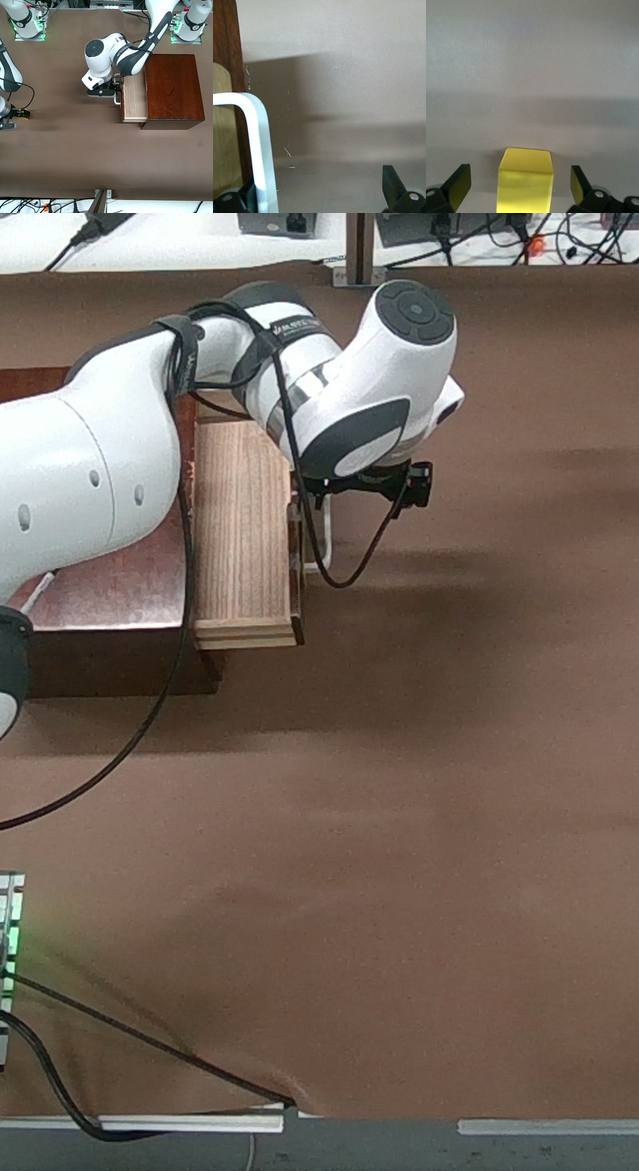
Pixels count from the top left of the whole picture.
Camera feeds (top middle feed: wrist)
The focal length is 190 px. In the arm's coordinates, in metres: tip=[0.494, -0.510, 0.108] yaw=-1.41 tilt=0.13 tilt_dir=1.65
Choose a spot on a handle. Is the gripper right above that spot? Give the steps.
Handle: pixel (260, 145)
Going straight down, the gripper lands at: (342, 134)
Offset right in the image ≈ -0.032 m
Offset up in the image ≈ 0.038 m, ignoring height (the point only appears below the landing spot because of the viewpoint)
Image right, in the arm's axes = (cos(yaw), sin(yaw)) = (cos(-1.41), sin(-1.41)) = (0.160, -0.987)
Image up, in the arm's axes = (-sin(yaw), cos(yaw)) = (0.987, 0.160)
Move = offset right × image right + offset up × image up = -0.032 × (0.160, -0.987) + 0.038 × (0.987, 0.160) = (0.032, 0.038) m
Target = tip + move = (0.494, -0.510) + (0.032, 0.038) = (0.526, -0.472) m
Length of the move = √(0.032² + 0.038²) = 0.050 m
Lined up (within 0.02 m)? 0.050 ≥ 0.02, so no
